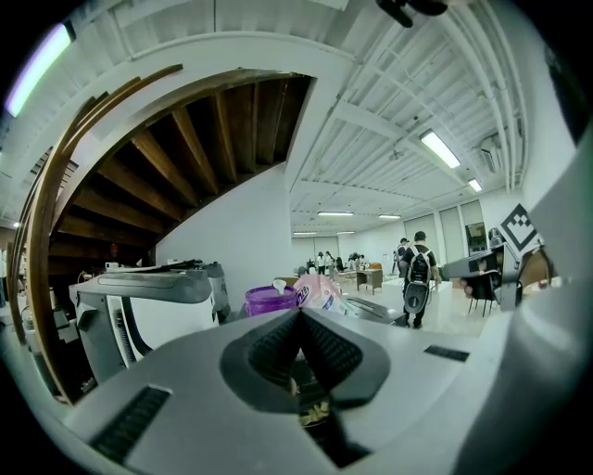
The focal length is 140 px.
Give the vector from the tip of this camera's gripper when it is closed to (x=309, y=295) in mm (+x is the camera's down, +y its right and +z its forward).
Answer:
(137, 30, 336)

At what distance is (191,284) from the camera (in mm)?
482

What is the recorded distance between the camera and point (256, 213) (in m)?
1.730

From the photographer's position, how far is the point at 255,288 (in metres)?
0.447

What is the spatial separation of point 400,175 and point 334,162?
154.8 centimetres

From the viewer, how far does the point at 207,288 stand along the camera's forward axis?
1.930ft

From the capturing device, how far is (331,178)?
2.632 m

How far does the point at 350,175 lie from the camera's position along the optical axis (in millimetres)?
2503

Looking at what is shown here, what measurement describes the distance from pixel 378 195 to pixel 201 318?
4.049 meters

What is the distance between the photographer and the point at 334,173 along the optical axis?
2.456 metres

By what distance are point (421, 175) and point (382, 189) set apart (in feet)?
3.206

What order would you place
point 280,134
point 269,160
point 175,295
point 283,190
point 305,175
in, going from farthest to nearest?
point 305,175, point 283,190, point 269,160, point 280,134, point 175,295

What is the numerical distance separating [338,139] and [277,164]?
2.988ft

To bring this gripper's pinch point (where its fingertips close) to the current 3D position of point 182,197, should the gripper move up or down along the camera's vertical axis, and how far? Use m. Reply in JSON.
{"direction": "up", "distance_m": 0.477}

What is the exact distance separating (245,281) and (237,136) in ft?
5.145

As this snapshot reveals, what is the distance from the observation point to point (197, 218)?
147.2cm

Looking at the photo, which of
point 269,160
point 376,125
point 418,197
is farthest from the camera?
point 418,197

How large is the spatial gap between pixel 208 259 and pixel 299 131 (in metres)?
1.734

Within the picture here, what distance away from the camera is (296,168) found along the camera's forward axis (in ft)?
6.153

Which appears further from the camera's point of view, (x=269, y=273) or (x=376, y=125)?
(x=269, y=273)

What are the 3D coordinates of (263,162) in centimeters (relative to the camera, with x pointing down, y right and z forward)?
(-102.5, -45.8, 171.6)

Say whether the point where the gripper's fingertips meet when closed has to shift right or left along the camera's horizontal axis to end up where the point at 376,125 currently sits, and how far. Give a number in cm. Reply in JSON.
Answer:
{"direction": "right", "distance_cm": 82.0}

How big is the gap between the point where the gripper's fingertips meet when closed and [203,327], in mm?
581

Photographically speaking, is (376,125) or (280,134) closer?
(376,125)

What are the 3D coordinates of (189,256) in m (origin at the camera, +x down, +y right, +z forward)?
(0.213, -1.284, 1.407)

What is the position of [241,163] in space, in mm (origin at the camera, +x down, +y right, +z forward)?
(-887, -664, 1466)
